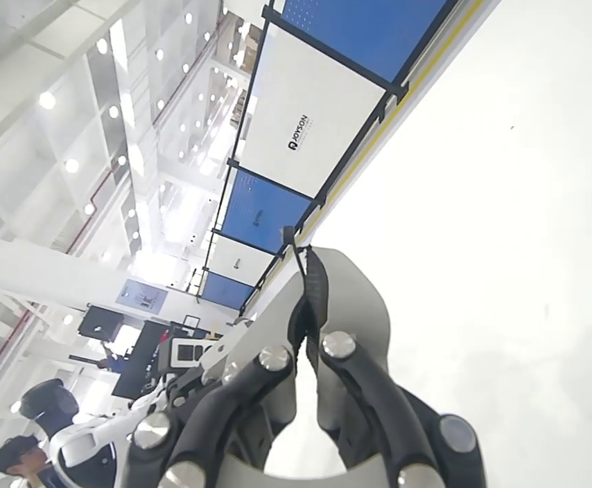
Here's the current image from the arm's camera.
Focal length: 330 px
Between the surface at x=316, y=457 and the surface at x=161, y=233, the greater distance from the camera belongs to the surface at x=161, y=233.
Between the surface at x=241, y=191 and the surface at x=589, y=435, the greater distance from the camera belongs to the surface at x=241, y=191.
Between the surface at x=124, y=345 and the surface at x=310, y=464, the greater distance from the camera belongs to the surface at x=124, y=345.
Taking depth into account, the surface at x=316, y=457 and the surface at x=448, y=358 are 9.4 in apart.
